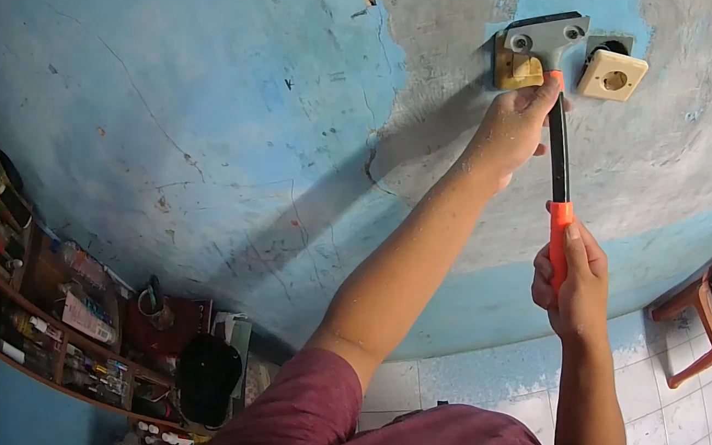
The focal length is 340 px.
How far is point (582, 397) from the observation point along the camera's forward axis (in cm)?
28.2

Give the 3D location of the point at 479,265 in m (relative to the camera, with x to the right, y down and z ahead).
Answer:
(0.285, 0.103, 0.742)

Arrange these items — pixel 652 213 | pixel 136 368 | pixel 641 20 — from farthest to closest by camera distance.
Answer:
pixel 136 368 → pixel 652 213 → pixel 641 20

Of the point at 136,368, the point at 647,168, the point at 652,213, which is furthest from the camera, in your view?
the point at 136,368

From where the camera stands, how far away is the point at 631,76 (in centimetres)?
27.9

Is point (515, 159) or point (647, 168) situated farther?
point (647, 168)

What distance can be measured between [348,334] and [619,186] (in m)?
0.566

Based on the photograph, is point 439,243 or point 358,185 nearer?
point 439,243

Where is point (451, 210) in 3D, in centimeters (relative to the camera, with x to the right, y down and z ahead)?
(8.9, -1.1, 30.7)

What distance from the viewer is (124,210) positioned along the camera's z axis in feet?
1.974

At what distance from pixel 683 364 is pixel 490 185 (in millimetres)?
1849

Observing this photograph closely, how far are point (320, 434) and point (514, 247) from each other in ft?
1.924

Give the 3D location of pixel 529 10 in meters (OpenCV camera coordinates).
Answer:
(0.178, -0.228, 0.273)

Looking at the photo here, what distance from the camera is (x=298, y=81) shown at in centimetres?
37.4

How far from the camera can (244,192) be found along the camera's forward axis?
21.29 inches

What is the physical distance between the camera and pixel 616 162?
0.450m

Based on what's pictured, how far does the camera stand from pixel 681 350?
41.71 inches

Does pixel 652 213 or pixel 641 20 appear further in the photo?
pixel 652 213

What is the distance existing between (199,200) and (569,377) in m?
0.624

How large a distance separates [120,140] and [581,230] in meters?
0.659

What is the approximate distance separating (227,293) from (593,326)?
2.780 feet

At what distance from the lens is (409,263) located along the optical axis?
32.2 centimetres

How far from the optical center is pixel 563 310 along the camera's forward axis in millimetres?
284
